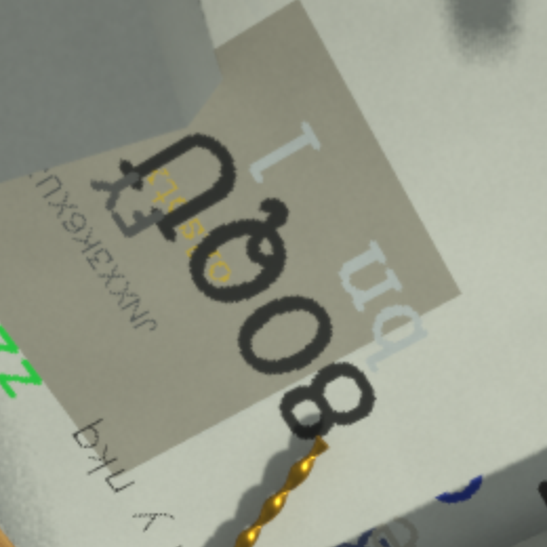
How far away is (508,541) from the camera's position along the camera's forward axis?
0.528 ft

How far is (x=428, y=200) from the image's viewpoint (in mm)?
145

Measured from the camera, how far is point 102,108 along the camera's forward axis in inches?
4.11

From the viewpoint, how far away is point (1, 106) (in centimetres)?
10.5

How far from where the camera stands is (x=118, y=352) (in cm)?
15.4
